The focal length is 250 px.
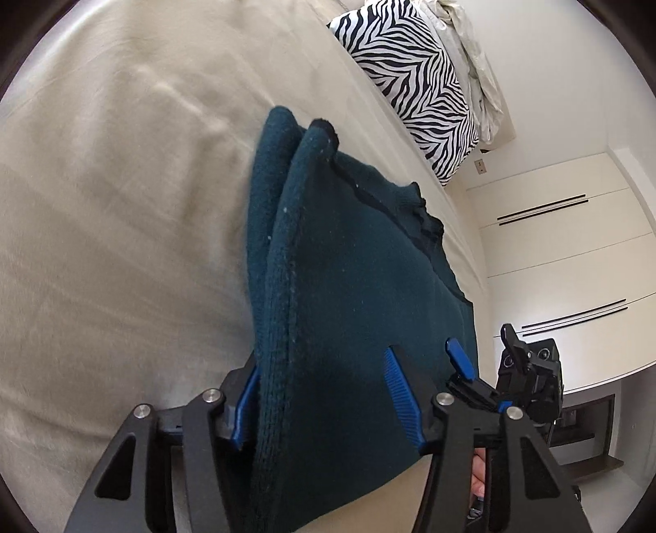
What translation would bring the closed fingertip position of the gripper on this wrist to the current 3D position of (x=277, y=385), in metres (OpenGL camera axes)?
(-0.018, -0.004, 0.045)

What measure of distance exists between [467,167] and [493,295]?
1.134 m

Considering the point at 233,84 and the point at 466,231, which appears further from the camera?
the point at 466,231

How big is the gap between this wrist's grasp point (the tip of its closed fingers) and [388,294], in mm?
74

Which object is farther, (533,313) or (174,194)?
(533,313)

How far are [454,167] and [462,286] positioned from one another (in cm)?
40.2

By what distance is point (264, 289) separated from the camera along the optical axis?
0.334ft

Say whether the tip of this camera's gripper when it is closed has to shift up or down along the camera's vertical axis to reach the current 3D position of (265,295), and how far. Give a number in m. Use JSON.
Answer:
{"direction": "up", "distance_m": 0.029}

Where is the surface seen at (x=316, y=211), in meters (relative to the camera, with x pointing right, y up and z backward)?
(-0.006, 0.038, -0.134)

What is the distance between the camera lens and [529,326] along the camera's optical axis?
1359mm

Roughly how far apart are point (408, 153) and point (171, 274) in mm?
475

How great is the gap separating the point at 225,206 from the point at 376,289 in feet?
0.369

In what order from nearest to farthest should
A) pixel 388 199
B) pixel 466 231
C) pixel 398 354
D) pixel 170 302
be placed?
pixel 170 302 → pixel 398 354 → pixel 388 199 → pixel 466 231

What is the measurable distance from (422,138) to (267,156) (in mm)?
628

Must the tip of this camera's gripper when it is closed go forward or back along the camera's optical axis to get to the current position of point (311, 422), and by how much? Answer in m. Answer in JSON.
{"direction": "back", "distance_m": 0.031}

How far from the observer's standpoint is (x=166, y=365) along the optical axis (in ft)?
0.237

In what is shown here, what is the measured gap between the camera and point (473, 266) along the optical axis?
2.305 ft

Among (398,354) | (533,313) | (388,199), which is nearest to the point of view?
(398,354)

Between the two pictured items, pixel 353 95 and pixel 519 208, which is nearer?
pixel 353 95

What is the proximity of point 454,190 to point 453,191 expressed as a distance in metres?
0.046

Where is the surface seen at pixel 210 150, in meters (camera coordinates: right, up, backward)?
(-0.057, 0.063, -0.100)

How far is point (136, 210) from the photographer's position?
7.0 cm

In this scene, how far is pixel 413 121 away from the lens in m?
0.537

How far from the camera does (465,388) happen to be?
232mm

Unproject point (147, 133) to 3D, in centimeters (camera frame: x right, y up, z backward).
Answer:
(-7.8, 6.3, -7.3)

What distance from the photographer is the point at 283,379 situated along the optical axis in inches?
3.52

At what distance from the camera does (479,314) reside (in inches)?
24.86
